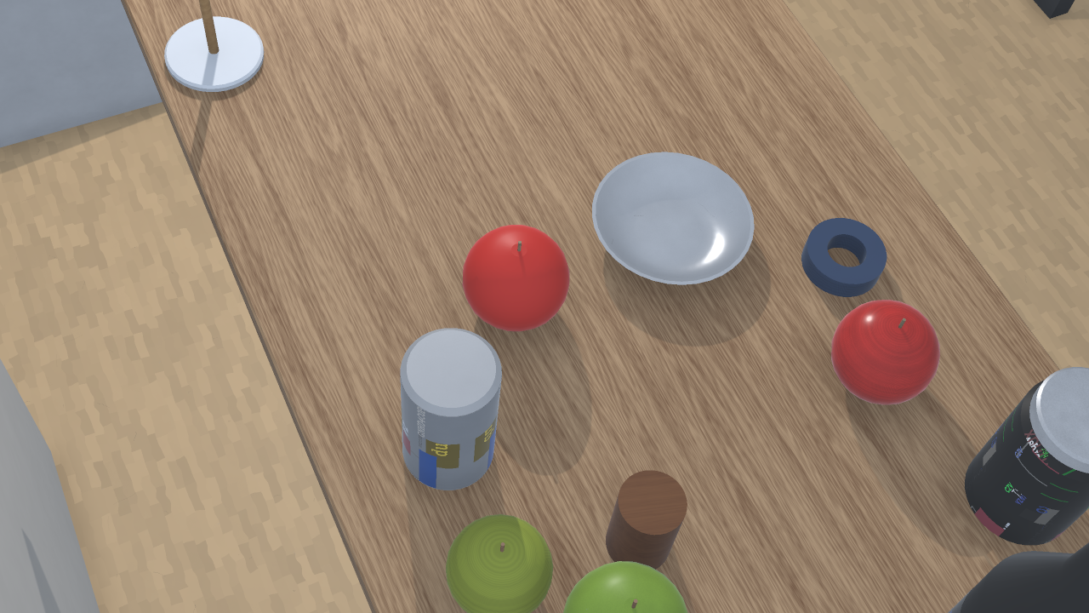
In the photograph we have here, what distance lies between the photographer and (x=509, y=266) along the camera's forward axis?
0.953m

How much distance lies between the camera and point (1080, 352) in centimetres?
216.7

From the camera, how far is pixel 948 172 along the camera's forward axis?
2351 millimetres

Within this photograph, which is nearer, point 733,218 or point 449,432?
point 449,432

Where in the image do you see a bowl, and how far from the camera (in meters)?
(673,218), 1.074 meters

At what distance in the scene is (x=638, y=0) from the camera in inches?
47.64

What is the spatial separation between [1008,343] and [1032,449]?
0.196 m

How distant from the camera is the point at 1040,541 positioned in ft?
3.064

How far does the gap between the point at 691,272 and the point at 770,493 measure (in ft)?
0.632

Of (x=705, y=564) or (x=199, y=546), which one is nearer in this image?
(x=705, y=564)

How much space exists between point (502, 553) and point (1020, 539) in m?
0.378

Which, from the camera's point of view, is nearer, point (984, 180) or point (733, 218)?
point (733, 218)

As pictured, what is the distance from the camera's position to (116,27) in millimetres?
2110

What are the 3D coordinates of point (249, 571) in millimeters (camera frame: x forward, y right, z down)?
(1855, -418, 376)

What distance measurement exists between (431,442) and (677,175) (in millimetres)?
349

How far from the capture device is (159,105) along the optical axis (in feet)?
7.511

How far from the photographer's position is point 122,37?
2.132m

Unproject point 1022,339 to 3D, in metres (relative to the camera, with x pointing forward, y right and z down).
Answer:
(1.042, 0.381, 0.026)
